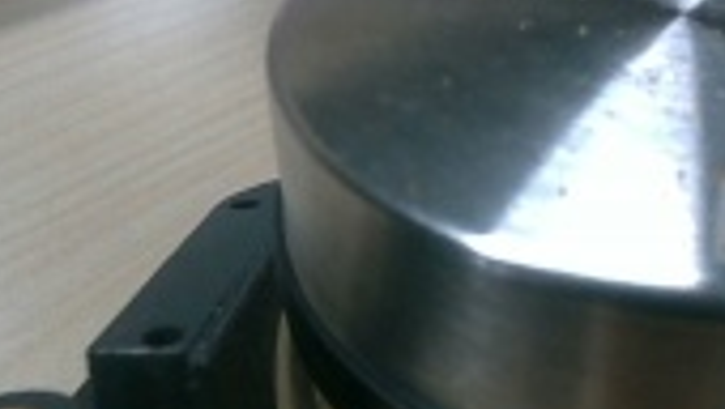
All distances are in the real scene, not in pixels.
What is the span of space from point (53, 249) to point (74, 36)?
10.7cm

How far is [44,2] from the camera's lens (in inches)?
13.28

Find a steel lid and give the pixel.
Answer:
(671,185)

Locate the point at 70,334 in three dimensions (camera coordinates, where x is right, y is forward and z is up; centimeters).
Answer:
(-6.0, 21.1, -2.7)

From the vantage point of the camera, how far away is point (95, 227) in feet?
0.78

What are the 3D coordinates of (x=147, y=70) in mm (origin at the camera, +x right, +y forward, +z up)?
(-64, 298, 41)

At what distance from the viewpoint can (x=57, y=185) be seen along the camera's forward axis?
253 millimetres

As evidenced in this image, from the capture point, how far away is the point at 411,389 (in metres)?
0.06

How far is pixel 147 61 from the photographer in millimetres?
301

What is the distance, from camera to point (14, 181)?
0.838ft

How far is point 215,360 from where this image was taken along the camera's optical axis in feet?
0.25

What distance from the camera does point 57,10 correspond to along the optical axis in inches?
13.04
